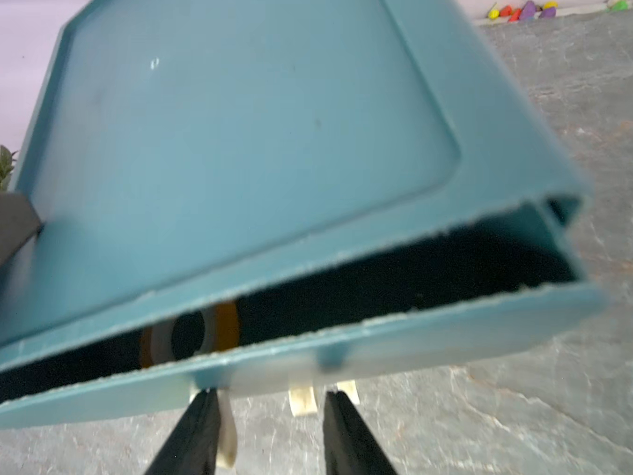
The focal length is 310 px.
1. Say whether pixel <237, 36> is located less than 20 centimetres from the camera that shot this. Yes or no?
yes
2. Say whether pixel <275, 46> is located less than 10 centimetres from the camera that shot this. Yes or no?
yes
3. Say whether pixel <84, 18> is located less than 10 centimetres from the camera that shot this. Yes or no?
no
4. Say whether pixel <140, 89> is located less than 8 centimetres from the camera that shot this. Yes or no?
no
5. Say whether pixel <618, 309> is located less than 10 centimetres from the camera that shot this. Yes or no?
no
